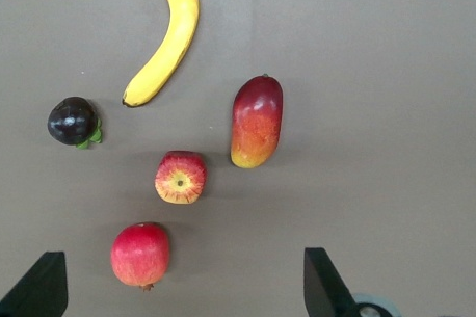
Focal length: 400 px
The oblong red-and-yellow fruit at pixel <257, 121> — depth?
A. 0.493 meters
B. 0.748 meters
A.
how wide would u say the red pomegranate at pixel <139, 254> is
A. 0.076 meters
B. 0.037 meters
A.
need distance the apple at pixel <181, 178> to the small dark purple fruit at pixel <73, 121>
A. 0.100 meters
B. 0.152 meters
B.
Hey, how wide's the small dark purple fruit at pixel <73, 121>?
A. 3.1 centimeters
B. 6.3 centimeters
B.
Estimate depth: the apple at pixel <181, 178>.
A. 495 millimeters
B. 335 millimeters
A.
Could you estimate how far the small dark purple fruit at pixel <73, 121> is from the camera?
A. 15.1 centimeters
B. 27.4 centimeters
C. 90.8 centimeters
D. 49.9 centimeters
D.
